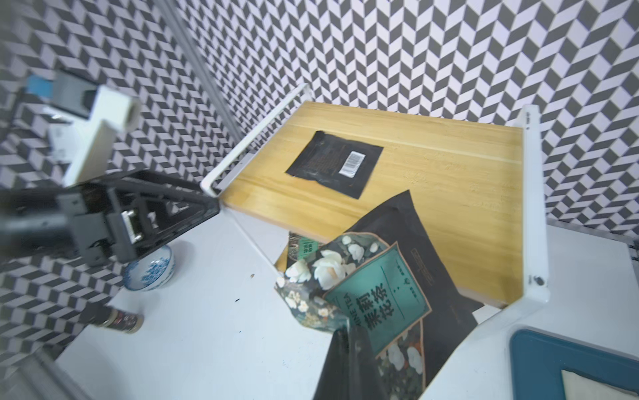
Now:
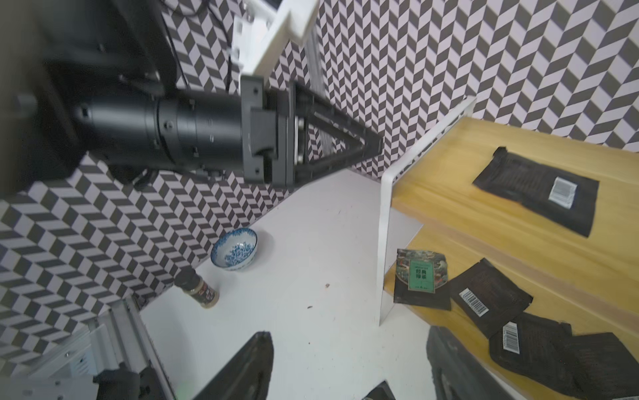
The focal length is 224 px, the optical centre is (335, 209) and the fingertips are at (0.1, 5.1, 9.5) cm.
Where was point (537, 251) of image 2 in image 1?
[319, 219]
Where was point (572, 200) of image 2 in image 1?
[357, 169]
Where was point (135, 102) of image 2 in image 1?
out of view
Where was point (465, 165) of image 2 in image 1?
[290, 154]
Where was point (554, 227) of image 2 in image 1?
[339, 196]
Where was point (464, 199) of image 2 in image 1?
[279, 187]
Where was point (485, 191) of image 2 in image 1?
[295, 176]
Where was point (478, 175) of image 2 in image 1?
[292, 163]
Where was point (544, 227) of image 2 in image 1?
[332, 198]
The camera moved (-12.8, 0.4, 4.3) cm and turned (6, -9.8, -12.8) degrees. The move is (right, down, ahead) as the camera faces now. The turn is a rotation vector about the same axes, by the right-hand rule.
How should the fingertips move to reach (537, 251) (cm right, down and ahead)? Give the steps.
In image 1: (319, 219)
Lens distortion: small
Corrected for the turn = (319, 219) rotated by (-6, 9.8, 12.8) degrees = (353, 243)
Shift in x = 353 - 537 = -184 px
Pixels from centre = 353 - 335 = 18 px
Depth = (focal length * move right - pixels from centre * move ahead) / shift = (224 * (-12.8) - 18 * 4.3) / (-184) = (-2867.2 - 77.4) / (-184) = -2944.6 / (-184) = 16.0 cm
Right of the camera ≈ 14.4 cm
Down from the camera ≈ 2.8 cm
Offset = (right, down, depth) - fingertips = (14.4, 2.8, 16.0) - (0.1, 5.1, 9.5) = (14.3, -2.3, 6.5) cm
Would closing now pinch that exact spot? no
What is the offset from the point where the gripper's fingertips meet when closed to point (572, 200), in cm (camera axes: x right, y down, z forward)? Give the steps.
In image 1: (357, 169)
Lens distortion: small
Corrected for the turn = (357, 169) rotated by (-6, 9.8, 12.8) degrees = (402, 202)
Shift in x = 402 - 572 = -170 px
Pixels from centre = 402 - 335 = 67 px
Depth = (focal length * move right - pixels from centre * move ahead) / shift = (224 * (-12.8) - 67 * 4.3) / (-170) = (-2867.2 - 288.1) / (-170) = -3155.3 / (-170) = 18.6 cm
Right of the camera = (x - centre x) * depth / focal length = (572 - 335) * 18.6 / 224 = 19.7 cm
Down from the camera = (y - centre y) * depth / focal length = (200 - 209) * 18.6 / 224 = -0.7 cm
Offset = (right, down, depth) - fingertips = (19.7, -0.7, 18.6) - (0.1, 5.1, 9.5) = (19.6, -5.8, 9.1) cm
Would closing now pinch that exact spot? no
